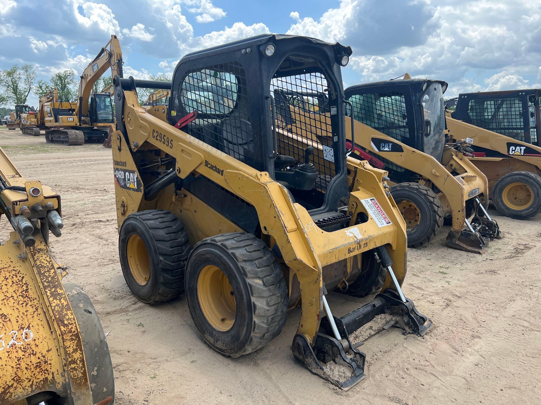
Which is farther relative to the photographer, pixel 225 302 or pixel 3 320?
pixel 225 302

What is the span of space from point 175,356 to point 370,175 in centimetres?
236

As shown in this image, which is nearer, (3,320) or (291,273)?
(3,320)

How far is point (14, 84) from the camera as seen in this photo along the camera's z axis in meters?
54.2

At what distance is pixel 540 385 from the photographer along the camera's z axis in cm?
277

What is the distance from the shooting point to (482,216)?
659cm

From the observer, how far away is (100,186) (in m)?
10.5

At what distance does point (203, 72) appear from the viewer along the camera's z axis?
366 centimetres

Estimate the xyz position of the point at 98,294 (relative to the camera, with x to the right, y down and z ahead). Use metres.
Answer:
(-1.84, 0.99, 4.21)

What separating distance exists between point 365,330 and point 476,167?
495 centimetres

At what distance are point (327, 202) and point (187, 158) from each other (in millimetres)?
1344

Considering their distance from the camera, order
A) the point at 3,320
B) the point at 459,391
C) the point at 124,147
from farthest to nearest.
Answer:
the point at 124,147 > the point at 459,391 > the point at 3,320

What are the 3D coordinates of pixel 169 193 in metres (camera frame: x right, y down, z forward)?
(-1.10, -0.10, 4.27)

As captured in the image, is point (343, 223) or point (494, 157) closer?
point (343, 223)

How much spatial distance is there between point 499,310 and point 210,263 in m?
2.96

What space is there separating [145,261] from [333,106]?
2.54 meters

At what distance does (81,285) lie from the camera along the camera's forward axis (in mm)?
4426

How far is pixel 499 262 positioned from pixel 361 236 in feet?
10.6

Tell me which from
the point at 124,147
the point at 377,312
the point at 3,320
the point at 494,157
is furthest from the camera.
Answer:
the point at 494,157

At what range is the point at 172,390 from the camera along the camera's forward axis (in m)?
2.70

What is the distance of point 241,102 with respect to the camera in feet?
11.1

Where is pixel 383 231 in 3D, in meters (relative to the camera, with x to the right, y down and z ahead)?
(0.98, 0.25, 3.42)

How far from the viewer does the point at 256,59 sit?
3102mm
